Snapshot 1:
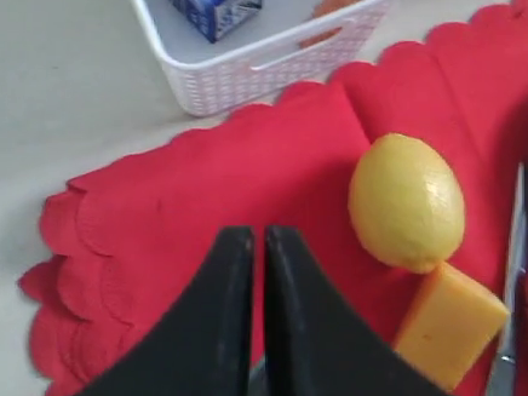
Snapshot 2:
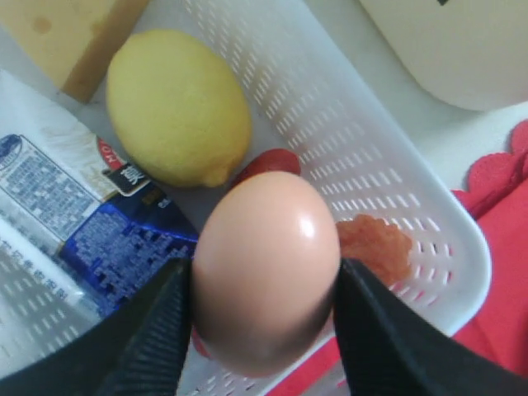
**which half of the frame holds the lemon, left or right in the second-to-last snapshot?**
right

